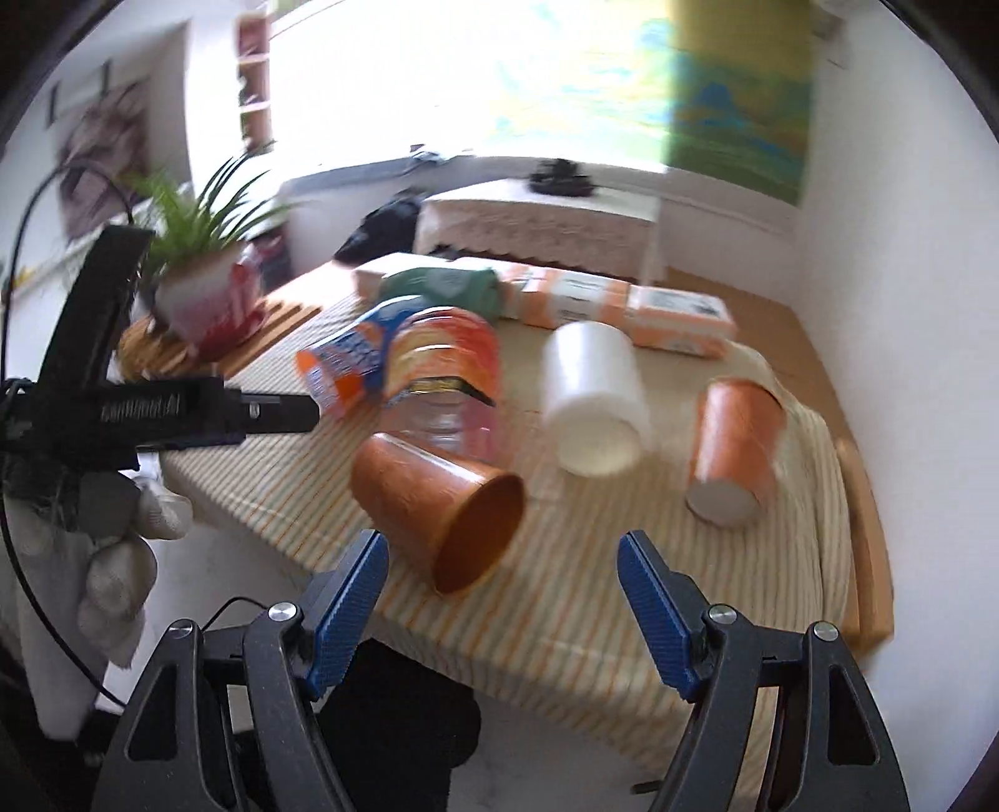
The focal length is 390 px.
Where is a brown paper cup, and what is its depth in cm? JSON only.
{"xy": [445, 511], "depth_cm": 16.4}
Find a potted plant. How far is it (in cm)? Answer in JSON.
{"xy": [203, 269], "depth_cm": 34.6}
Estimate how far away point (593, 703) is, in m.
0.162
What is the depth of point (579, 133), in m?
1.271
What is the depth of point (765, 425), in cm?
21.4
